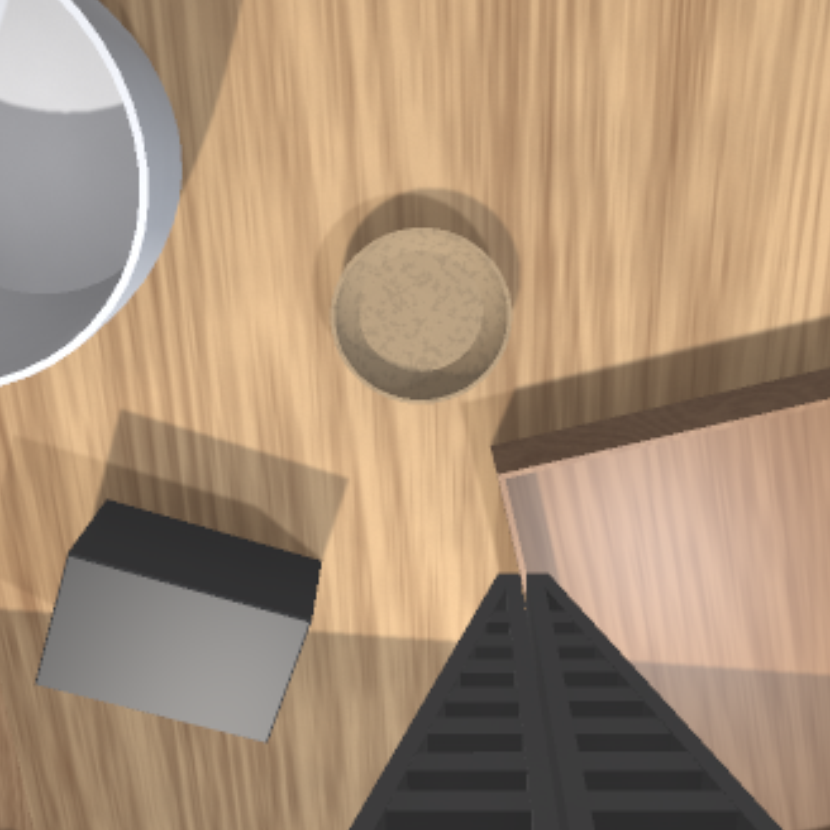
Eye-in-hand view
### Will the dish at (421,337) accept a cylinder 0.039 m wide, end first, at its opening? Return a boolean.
True

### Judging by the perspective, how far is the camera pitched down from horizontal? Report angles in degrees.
69

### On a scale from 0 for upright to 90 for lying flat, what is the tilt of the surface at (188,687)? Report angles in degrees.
90

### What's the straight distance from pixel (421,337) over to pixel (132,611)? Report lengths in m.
0.137

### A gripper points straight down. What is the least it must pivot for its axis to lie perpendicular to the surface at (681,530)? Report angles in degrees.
0

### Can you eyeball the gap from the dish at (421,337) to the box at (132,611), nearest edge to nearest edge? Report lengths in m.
0.077

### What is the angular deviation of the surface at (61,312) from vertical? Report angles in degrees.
12

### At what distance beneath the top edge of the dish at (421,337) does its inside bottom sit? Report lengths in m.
0.009

